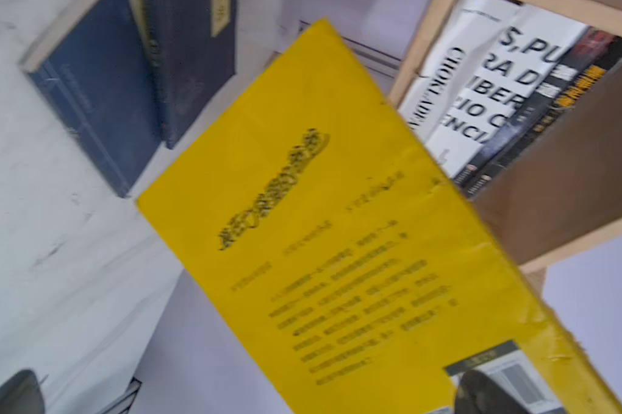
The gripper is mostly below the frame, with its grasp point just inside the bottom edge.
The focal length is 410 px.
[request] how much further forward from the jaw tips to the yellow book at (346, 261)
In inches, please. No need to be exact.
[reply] 4 inches forward.
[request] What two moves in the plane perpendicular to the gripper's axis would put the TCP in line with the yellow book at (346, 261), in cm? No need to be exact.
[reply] It's 5 centimeters to the right and 4 centimeters down.
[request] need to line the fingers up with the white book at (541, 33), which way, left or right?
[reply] right
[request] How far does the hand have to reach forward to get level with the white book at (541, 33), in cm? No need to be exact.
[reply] Approximately 21 centimeters.
